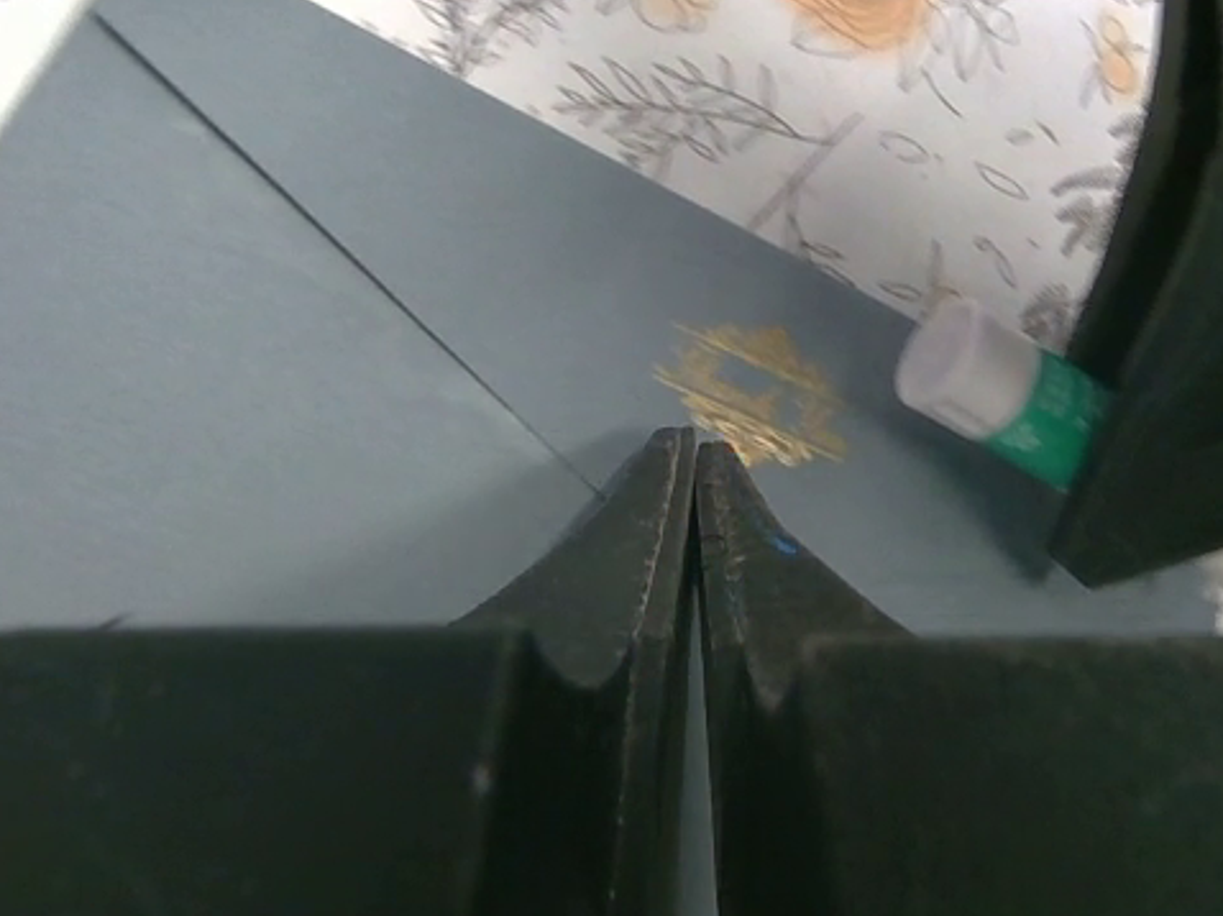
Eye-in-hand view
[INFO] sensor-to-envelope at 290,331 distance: 0.13 m
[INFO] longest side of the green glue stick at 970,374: 0.03 m
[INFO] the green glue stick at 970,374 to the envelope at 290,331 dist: 0.10 m
